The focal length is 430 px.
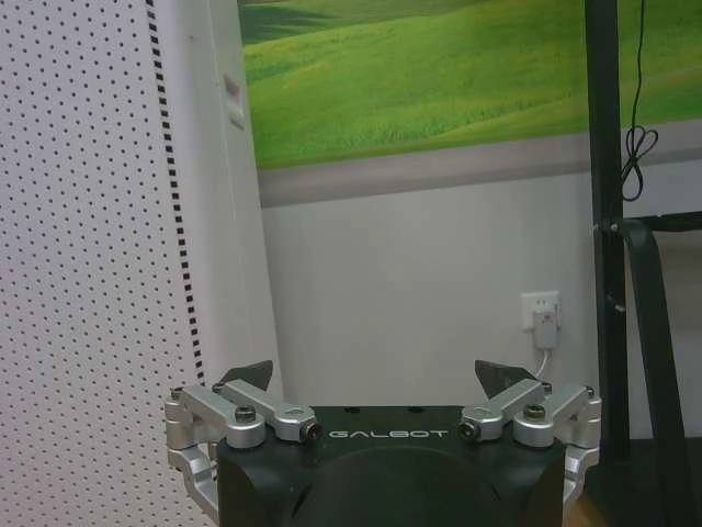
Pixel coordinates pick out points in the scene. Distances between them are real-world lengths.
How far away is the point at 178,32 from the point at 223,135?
143 mm

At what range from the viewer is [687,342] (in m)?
0.97

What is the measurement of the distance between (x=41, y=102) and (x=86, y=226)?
154 millimetres

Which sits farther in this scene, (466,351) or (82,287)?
(466,351)

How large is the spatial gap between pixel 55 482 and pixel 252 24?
92.4cm

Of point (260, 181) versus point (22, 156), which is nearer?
point (22, 156)

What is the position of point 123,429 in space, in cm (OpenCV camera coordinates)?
(-29.4, 20.6, 55.5)

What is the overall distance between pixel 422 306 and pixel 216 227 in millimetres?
567

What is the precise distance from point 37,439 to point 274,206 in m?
0.61

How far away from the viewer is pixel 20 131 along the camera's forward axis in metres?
0.52

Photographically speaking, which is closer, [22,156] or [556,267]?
[22,156]

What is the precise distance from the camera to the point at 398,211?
0.98 m

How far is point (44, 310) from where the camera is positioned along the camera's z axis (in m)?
0.54

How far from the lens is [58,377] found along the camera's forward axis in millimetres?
553

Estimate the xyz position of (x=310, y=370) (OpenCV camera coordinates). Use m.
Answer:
(-0.097, 0.240, 1.038)

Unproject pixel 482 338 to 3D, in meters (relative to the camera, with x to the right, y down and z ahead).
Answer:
(0.301, 0.158, 0.997)

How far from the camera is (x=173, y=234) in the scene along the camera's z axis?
52.1cm

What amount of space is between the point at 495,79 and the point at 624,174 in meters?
0.33

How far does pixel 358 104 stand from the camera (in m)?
0.95

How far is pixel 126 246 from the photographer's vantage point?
1.726 ft

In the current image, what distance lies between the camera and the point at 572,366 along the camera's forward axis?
990 mm
